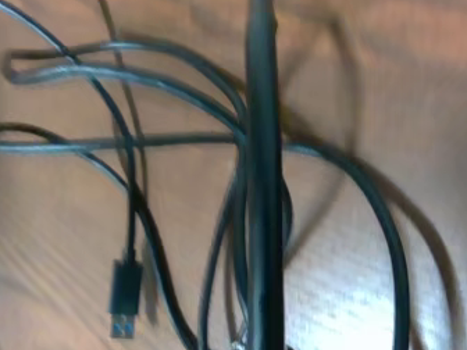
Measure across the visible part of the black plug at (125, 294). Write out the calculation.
True size ≈ 4.5 cm
Endpoints: (120, 338), (129, 259)
Apparent size = √((129 − 120)² + (338 − 259)²) = 80 px
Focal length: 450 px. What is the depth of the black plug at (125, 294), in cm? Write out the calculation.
Distance from the camera = focal length × true size ÷ apparent size = 450 × 4.5 ÷ 80 = 25.3 cm
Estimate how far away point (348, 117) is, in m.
0.168
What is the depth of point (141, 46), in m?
0.236
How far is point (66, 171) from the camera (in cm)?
28.0
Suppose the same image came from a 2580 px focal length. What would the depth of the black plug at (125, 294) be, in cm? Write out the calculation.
Distance from the camera = focal length × true size ÷ apparent size = 2580 × 4.5 ÷ 80 = 145.1 cm
